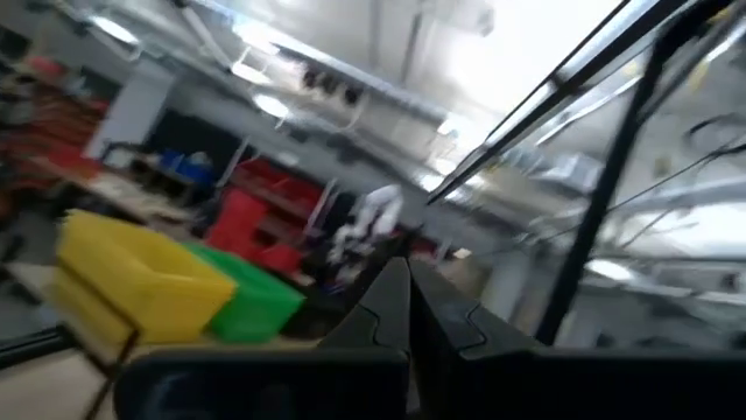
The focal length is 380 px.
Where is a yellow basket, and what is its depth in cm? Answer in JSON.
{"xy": [164, 286], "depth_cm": 32.8}
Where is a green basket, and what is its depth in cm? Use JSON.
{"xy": [252, 316], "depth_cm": 43.3}
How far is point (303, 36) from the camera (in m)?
3.177
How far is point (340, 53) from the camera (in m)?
3.121
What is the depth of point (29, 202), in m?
3.277
